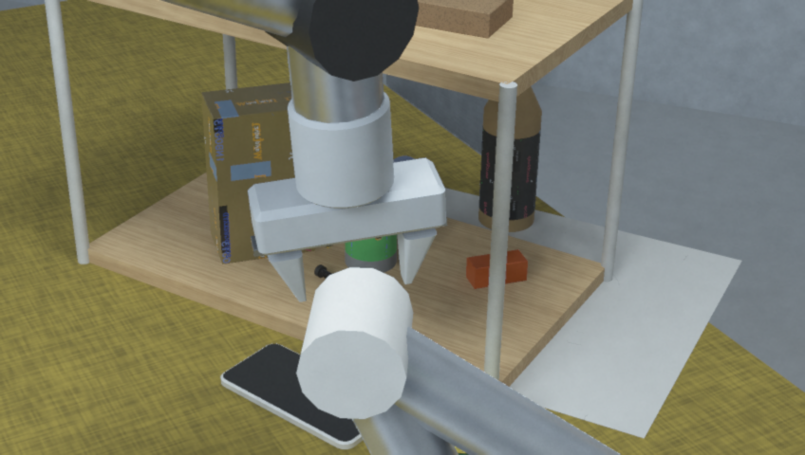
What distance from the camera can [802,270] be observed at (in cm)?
293.7

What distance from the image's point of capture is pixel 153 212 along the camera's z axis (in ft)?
4.573

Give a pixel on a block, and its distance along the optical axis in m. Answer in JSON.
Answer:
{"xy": [481, 269], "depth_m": 1.259}

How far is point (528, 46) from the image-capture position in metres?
1.045

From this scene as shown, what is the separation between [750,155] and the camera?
3.448 meters

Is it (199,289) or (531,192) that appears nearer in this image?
(199,289)

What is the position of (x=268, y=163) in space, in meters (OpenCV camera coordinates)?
(-0.131, -0.062, 1.263)

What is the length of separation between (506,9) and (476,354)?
0.311 metres

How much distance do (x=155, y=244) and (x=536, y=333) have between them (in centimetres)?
41.0

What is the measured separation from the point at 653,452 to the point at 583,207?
83.95 inches

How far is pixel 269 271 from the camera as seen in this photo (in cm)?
129.2

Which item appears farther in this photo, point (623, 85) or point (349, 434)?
point (623, 85)

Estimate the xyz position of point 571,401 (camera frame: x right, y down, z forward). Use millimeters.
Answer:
(149, 153, 1139)

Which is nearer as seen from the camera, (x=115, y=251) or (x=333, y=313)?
(x=333, y=313)

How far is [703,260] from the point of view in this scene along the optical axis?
4.442 ft

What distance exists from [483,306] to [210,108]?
12.74 inches

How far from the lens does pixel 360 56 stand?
77.3cm

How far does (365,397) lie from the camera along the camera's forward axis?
63.1 centimetres
